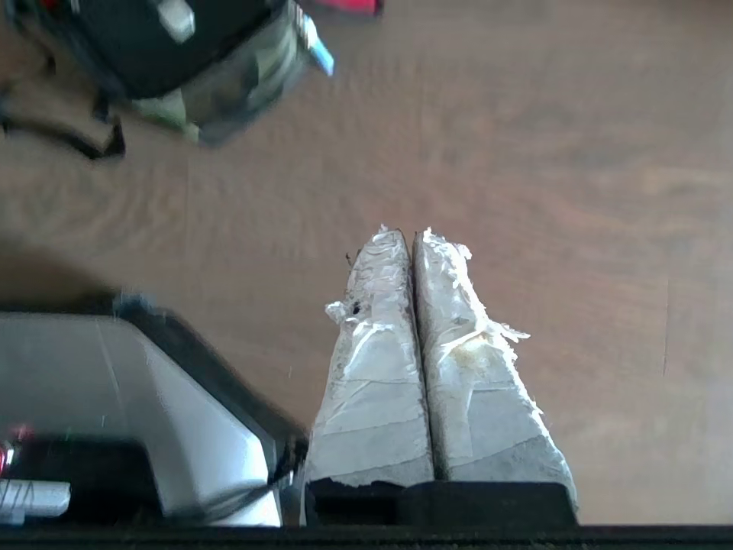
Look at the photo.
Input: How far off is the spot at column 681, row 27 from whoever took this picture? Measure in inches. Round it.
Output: I'd say 24 in.
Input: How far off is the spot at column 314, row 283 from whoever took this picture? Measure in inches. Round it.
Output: I'd say 25 in.
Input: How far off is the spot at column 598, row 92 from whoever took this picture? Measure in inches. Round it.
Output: I'd say 24 in.
